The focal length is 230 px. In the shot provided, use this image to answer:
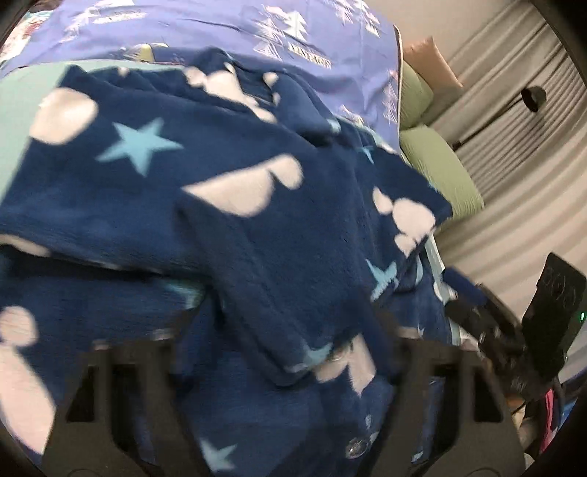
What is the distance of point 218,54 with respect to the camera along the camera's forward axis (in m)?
0.19

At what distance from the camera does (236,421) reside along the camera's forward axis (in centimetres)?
7.6

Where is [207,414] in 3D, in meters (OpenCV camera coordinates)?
(-0.035, 0.082, 0.073)

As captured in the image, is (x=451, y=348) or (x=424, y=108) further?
(x=424, y=108)

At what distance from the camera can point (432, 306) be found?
205mm

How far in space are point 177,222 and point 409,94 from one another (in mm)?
1245

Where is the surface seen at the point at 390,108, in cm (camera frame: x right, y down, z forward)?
(44.9, -52.6, 77.4)

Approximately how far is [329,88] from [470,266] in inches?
42.51

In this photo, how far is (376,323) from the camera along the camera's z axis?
0.275ft

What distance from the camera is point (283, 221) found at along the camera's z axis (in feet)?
0.47

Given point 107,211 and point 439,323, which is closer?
point 107,211

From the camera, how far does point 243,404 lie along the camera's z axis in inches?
3.26

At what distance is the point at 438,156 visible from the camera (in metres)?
0.85

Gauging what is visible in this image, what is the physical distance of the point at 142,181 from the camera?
0.11 m

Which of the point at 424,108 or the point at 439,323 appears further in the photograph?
the point at 424,108

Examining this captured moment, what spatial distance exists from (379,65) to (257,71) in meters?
0.78

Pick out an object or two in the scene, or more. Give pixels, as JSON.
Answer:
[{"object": "purple patterned bedspread", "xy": [256, 32]}, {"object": "navy fleece garment", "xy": [234, 191]}]

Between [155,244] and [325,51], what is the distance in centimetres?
81.1
